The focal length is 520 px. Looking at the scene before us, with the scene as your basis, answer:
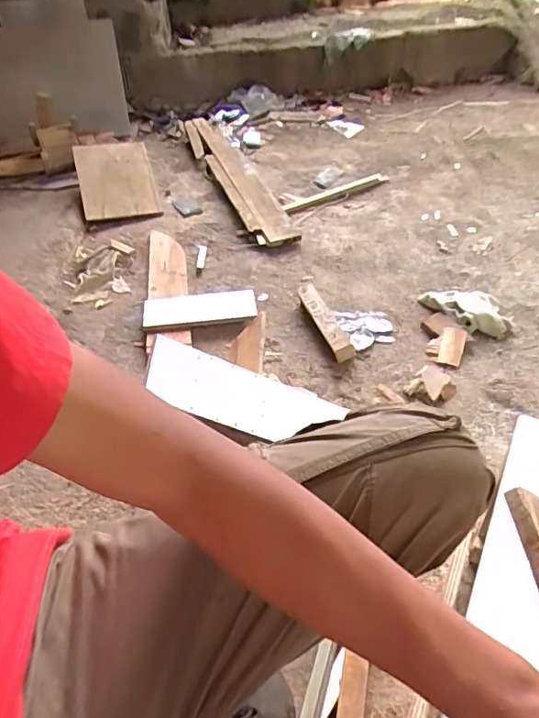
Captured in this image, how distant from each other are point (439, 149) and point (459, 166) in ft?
0.501

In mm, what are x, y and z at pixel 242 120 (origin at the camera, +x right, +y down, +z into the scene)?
(-117, -1030, 2243)

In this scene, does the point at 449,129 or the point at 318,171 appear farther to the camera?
the point at 449,129

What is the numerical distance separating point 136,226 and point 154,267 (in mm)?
226

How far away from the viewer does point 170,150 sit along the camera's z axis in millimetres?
1994

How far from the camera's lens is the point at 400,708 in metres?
0.658

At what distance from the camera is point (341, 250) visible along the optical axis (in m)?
1.450

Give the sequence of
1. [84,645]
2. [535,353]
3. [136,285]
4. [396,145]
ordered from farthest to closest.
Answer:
[396,145] → [136,285] → [535,353] → [84,645]

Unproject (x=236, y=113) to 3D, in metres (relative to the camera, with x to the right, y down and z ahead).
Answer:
(-0.139, -1.051, 2.221)

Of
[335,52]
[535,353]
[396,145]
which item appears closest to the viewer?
[535,353]

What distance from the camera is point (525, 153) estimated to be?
192.3 cm

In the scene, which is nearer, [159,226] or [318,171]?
[159,226]

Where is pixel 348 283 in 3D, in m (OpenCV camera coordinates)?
(0.204, -0.193, 1.339)

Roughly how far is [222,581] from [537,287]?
118.9cm

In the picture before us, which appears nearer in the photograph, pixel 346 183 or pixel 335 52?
pixel 346 183

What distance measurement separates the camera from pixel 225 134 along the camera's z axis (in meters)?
2.077

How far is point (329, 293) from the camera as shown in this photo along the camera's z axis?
1326 mm

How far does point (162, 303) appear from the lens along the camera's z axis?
1273 millimetres

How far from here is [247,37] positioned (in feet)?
7.933

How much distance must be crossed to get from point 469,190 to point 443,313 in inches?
27.40

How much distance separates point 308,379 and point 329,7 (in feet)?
7.183

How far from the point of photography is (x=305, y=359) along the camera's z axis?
3.757 ft

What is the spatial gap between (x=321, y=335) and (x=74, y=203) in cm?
100.8
